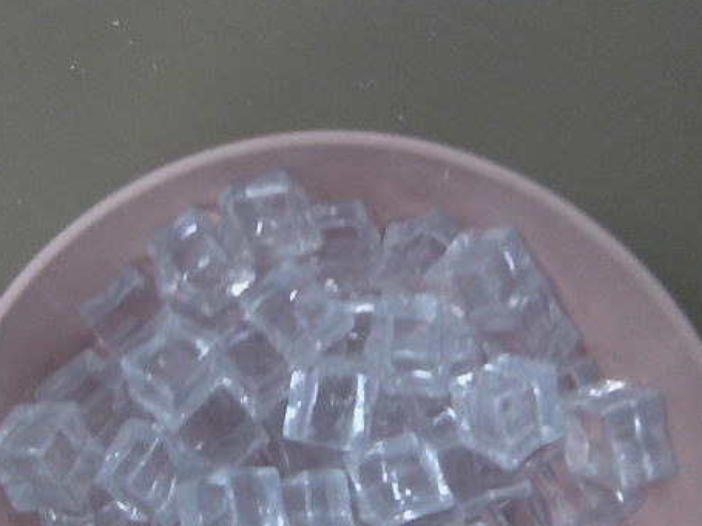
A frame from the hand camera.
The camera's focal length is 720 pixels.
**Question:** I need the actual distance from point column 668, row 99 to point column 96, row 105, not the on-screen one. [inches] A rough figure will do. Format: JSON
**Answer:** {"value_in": 9}

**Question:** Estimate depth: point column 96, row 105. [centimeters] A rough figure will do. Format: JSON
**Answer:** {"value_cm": 28}

